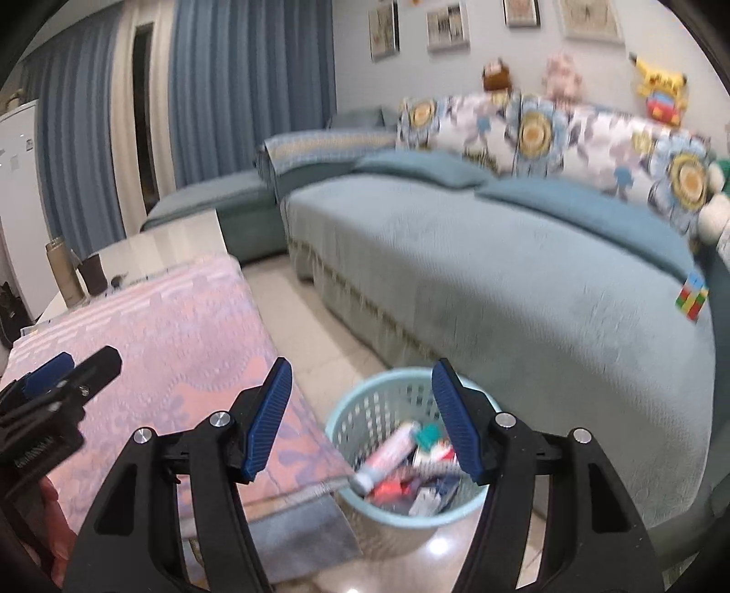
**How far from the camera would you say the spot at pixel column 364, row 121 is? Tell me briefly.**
Roughly 1.665m.

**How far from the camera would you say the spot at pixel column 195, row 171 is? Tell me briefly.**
Roughly 1.829m.

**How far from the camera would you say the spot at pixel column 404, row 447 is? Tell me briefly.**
Roughly 0.459m.

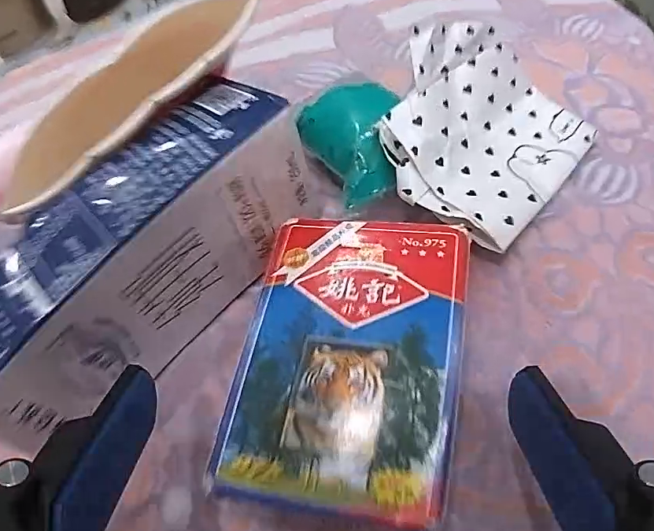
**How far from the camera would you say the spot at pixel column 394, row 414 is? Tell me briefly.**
Roughly 0.114m.

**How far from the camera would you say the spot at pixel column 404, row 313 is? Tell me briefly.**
Roughly 0.129m.

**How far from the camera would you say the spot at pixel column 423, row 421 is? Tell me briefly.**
Roughly 0.112m.

